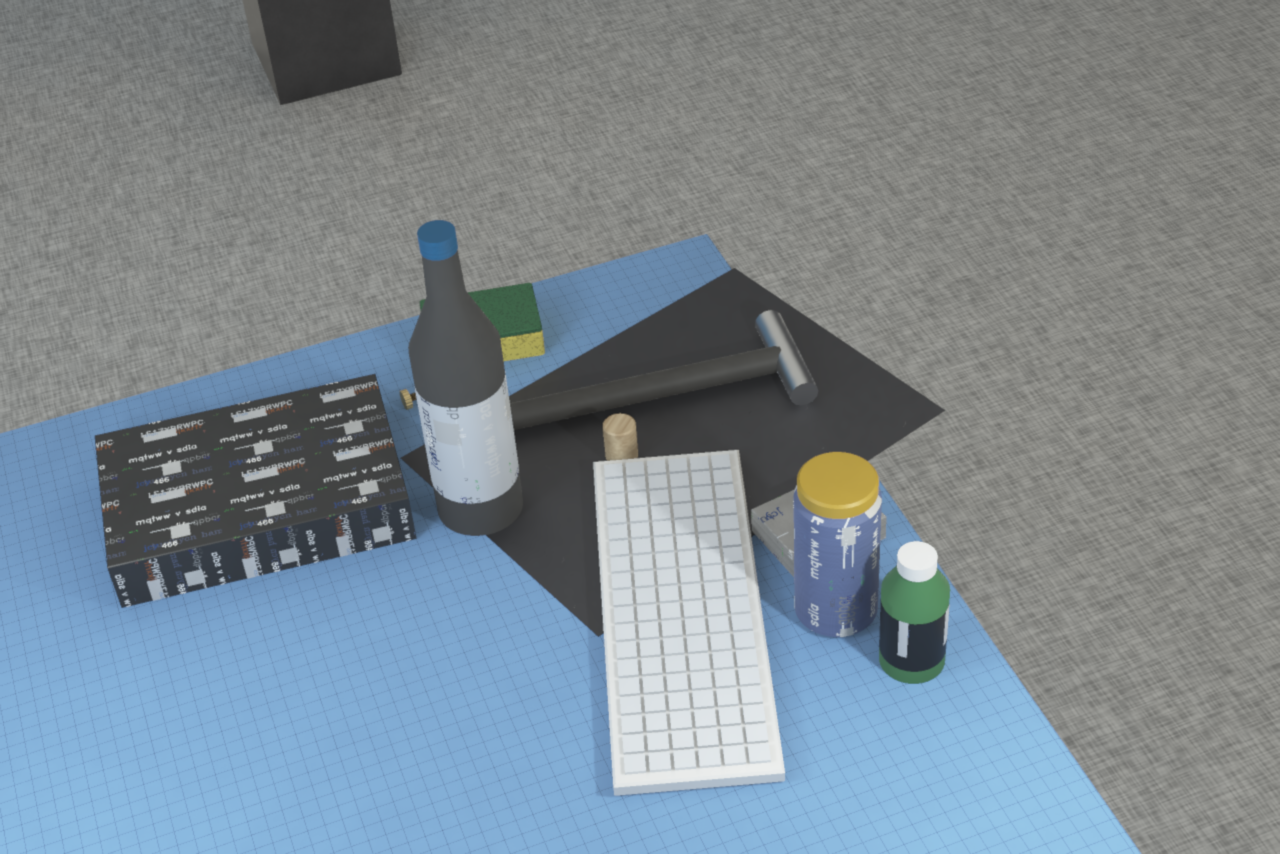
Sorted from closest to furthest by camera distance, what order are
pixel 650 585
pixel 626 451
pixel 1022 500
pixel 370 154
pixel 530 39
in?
pixel 650 585 → pixel 626 451 → pixel 1022 500 → pixel 370 154 → pixel 530 39

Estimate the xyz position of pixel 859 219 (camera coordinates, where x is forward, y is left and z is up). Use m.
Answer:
(3.168, -0.357, 0.337)

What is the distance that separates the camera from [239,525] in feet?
5.407

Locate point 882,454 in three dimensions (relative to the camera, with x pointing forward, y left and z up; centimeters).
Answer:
(276.0, -34.3, -3.9)

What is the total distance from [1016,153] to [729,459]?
5.655ft

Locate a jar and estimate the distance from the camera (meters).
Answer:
[837,544], 1.504 meters

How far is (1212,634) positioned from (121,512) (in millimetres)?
1440

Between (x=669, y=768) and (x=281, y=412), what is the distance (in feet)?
1.700

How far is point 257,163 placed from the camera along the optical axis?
338.9 cm

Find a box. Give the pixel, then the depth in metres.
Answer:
[250,490], 1.679 metres

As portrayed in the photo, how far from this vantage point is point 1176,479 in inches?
105.88

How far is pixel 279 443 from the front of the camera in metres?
1.721

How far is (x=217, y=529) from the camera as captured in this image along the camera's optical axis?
1.646 m

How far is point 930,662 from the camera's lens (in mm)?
1530

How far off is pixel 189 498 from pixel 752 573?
0.488 m

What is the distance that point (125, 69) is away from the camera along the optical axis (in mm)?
3644

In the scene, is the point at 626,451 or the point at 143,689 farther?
the point at 626,451

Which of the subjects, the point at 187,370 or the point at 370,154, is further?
the point at 370,154

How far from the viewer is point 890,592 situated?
4.911ft
